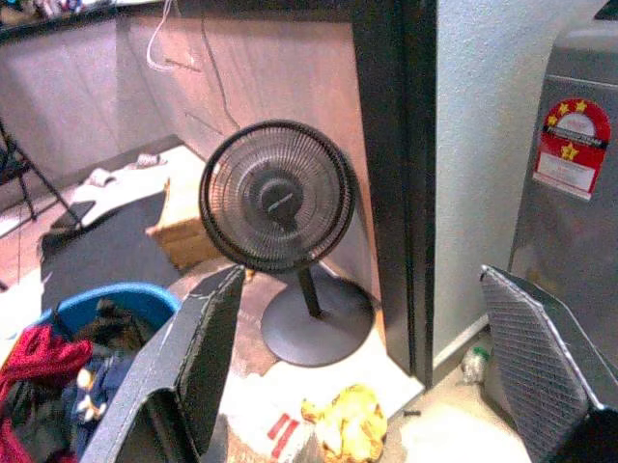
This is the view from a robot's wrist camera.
Measured from the camera, the point at (502, 159) is 62.0 cm away.
Measured from the camera, the point at (571, 181) is 49.4 cm away.
Measured from the camera, the point at (399, 76) is 52.5 cm away.
Measured from the camera, the point at (364, 386) is 91.6 cm away.
Measured from the camera, the point at (77, 365) is 53.2 cm away.
Measured from the camera, the point at (250, 447) is 66.9 cm away.
The distance from the camera to the point at (507, 50) is 51.6 cm.
